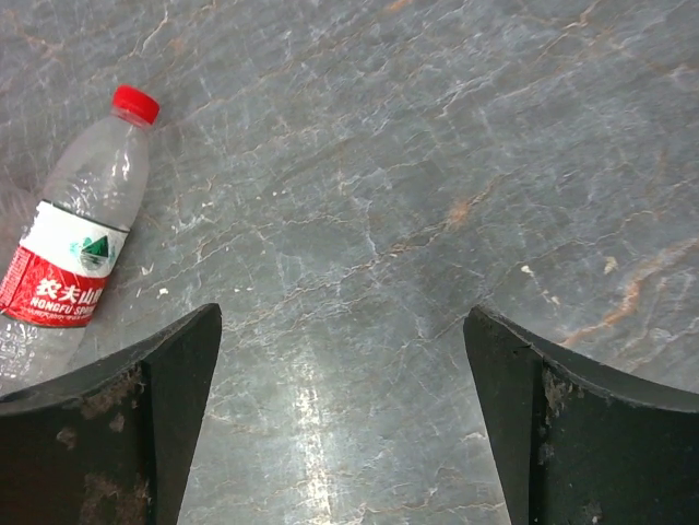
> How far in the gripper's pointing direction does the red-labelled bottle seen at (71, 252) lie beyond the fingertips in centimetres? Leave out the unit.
11.6
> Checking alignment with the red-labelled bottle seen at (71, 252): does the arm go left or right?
left
